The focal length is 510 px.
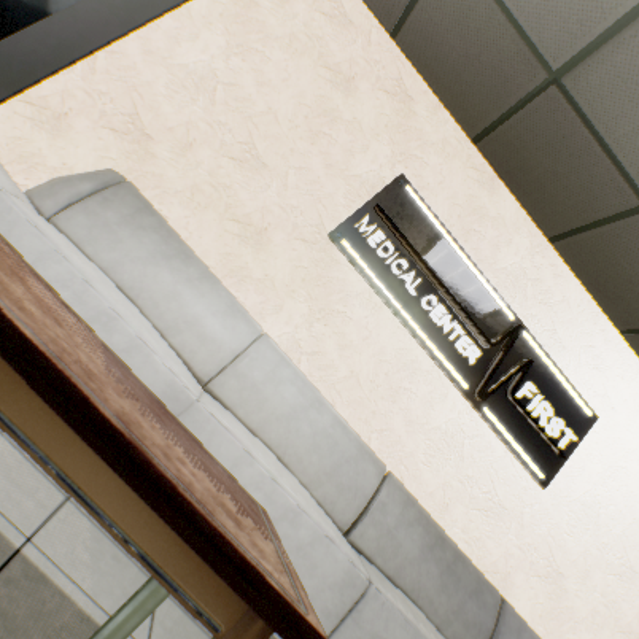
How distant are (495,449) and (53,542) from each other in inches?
113

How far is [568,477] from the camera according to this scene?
3.79 meters

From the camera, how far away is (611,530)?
384 cm

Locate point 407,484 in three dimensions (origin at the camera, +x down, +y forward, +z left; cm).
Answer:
(113, 350, -63)

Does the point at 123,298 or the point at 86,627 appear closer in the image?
the point at 86,627

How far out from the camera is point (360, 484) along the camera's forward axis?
3.17 metres

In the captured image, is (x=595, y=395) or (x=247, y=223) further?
(x=595, y=395)

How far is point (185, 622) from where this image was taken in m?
2.13

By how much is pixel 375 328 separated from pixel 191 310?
1242 millimetres

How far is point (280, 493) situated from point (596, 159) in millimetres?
2729

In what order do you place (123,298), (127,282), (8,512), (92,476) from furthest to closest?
(127,282)
(123,298)
(8,512)
(92,476)

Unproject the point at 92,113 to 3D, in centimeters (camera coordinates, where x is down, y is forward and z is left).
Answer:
(-127, 325, 136)

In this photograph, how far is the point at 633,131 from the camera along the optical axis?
2.69 metres

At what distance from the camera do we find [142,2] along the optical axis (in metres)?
3.34

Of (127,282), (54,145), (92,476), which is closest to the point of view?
(92,476)

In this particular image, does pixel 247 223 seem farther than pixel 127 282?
Yes

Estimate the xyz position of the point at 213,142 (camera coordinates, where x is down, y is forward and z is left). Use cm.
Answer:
(-117, 340, 67)

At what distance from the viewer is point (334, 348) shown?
136 inches

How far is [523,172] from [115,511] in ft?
11.8

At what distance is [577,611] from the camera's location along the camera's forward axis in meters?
3.71

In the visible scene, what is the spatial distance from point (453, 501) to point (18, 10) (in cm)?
423

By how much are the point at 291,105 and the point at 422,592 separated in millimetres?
3297

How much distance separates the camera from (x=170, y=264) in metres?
3.05
